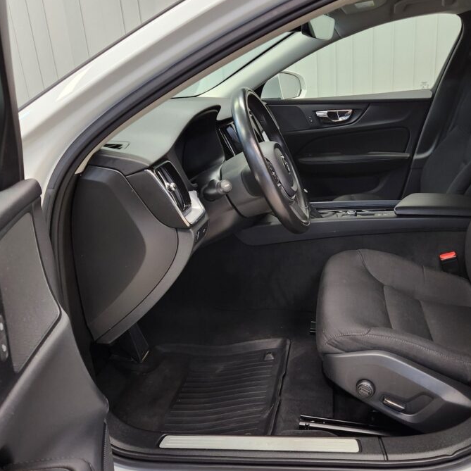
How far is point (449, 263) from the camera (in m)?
1.456
